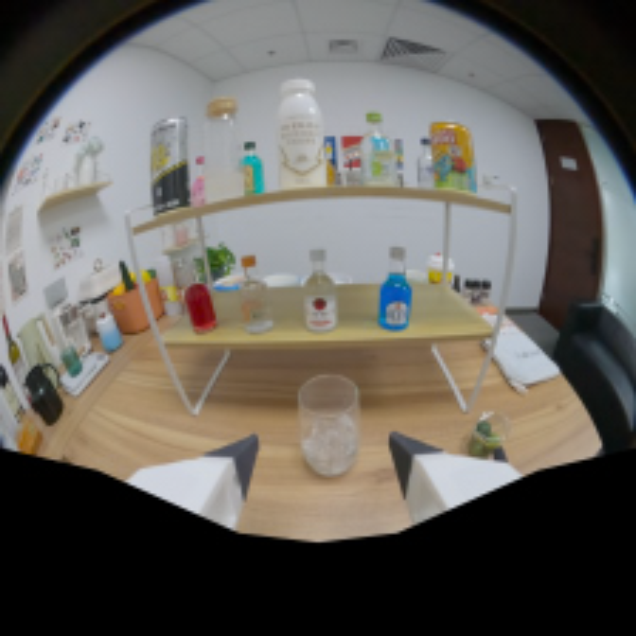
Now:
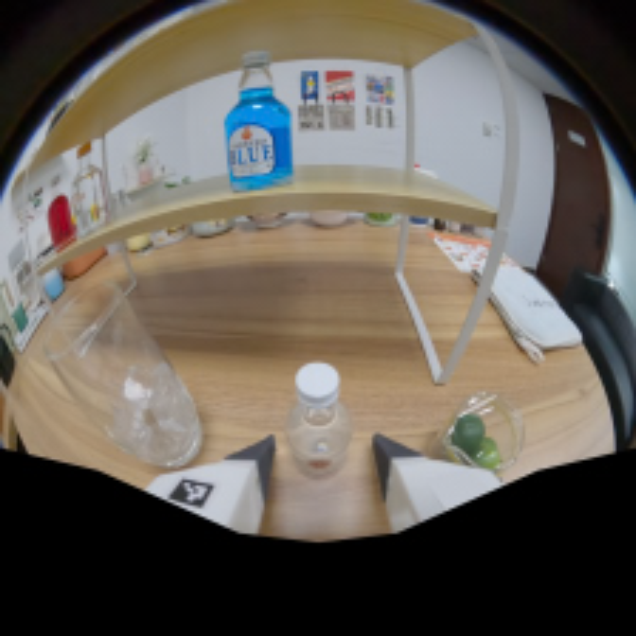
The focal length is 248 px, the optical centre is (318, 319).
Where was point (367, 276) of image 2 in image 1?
[414, 352]
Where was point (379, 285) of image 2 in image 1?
[422, 357]
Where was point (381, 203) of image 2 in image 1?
[448, 338]
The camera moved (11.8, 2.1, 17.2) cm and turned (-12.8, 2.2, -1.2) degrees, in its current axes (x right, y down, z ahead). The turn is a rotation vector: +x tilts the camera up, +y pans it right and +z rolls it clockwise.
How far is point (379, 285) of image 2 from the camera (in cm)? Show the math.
Same point in image 1: (422, 357)
Lens distortion: too large to triangulate
Depth by eye: about 33.6 cm
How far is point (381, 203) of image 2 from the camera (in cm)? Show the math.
Same point in image 1: (448, 338)
Lens distortion: too large to triangulate
Depth by eye: about 11.1 cm
